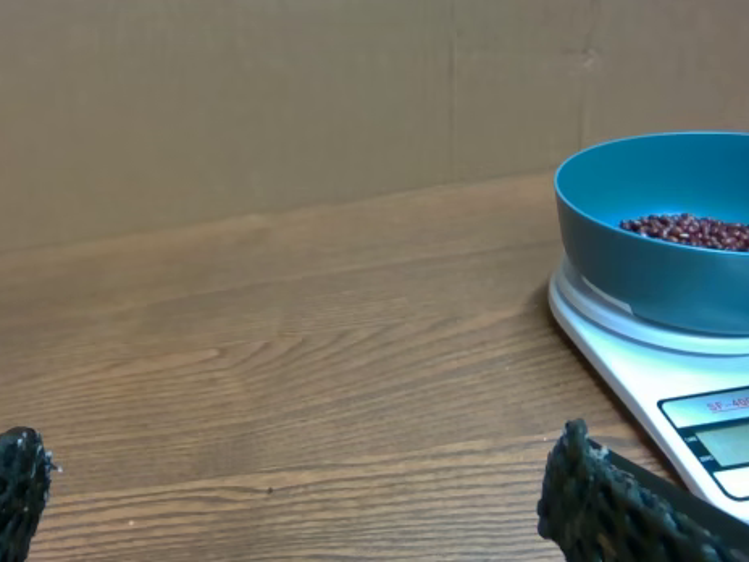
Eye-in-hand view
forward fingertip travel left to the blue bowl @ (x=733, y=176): 27.6cm
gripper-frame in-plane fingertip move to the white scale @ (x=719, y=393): 21.6cm right / 10.3cm down
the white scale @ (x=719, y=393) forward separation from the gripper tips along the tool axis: 14.5cm
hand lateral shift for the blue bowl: 29.1cm right
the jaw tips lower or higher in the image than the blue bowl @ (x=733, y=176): lower
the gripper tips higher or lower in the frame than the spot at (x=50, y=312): lower
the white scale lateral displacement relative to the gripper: 21.6cm right
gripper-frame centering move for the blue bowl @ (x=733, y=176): 29.1cm right / 2.5cm down
